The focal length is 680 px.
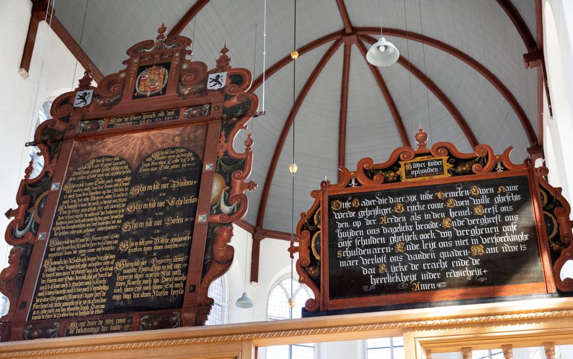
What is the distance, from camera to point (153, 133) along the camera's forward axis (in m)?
9.49

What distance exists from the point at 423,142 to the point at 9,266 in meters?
5.52

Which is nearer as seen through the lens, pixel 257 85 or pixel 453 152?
pixel 453 152

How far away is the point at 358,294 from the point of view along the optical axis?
7.76 metres

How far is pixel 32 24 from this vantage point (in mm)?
13297

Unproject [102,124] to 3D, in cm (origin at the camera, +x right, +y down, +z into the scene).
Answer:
(-264, -79, 976)

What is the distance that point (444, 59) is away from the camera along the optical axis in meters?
17.2

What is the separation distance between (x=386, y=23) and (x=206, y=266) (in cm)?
1092

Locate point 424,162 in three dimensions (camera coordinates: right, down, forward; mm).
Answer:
(1725, -207, 8508)

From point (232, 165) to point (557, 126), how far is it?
6119 mm

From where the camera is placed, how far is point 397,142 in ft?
64.4

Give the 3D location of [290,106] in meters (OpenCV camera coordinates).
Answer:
(0.10, -2.07, 19.22)

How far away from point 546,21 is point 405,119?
8.04 metres

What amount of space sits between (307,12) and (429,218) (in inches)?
397

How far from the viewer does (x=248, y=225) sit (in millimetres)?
19828

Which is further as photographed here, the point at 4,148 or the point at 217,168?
the point at 4,148

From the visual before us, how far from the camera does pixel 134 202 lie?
8.94 m

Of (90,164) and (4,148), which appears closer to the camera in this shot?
(90,164)

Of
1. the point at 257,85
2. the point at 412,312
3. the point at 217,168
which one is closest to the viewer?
the point at 412,312

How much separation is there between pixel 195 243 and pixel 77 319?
1651 millimetres

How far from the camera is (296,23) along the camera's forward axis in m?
17.0

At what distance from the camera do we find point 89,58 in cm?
1498

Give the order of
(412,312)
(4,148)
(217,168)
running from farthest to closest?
1. (4,148)
2. (217,168)
3. (412,312)
